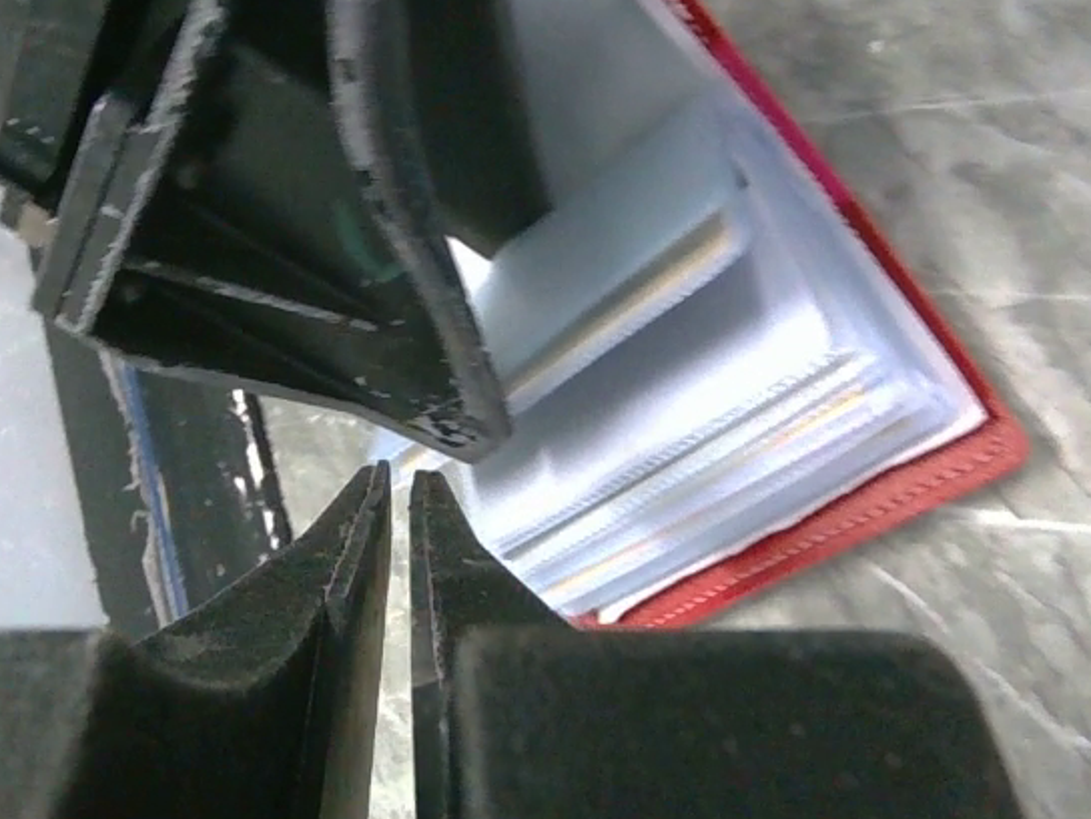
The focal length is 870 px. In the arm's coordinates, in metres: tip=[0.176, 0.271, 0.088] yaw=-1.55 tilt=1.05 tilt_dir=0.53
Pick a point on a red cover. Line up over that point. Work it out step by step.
Red cover: at (985, 454)
Spot straight below the gripper: (619, 454)
Offset right in the image ≈ 0.075 m
Offset up in the image ≈ 0.004 m
Image right, in the arm's axes = (cos(yaw), sin(yaw)) = (cos(-1.55), sin(-1.55)) = (0.021, -1.000)
Image up, in the arm's axes = (-sin(yaw), cos(yaw)) = (1.000, 0.021)
Move = offset right × image right + offset up × image up = 0.075 × (0.021, -1.000) + 0.004 × (1.000, 0.021) = (0.006, -0.075) m
Target = tip + move = (0.176, 0.271) + (0.006, -0.075) = (0.182, 0.196) m
Length of the move = √(0.006² + (-0.075)²) = 0.075 m
Lined up already (within 0.02 m)? 0.075 ≥ 0.02, so no
